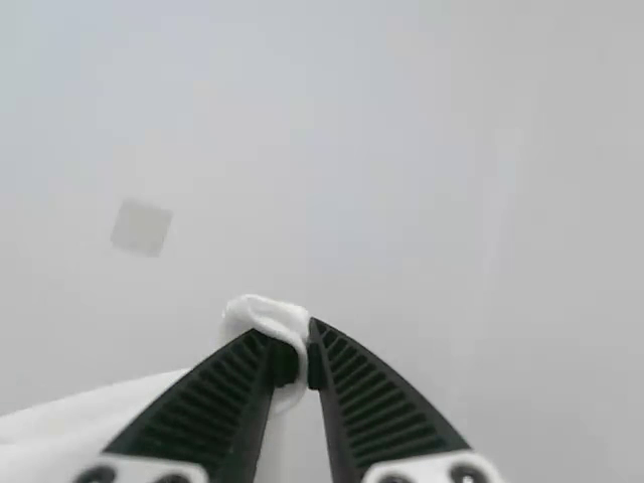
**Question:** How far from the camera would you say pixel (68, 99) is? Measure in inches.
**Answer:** Estimated at 18.4 in.

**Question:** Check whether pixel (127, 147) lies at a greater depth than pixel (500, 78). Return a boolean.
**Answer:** False

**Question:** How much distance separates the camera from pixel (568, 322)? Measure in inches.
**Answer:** Close to 19.4 in.

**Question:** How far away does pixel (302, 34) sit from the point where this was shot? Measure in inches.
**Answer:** Roughly 20.3 in from the viewpoint.

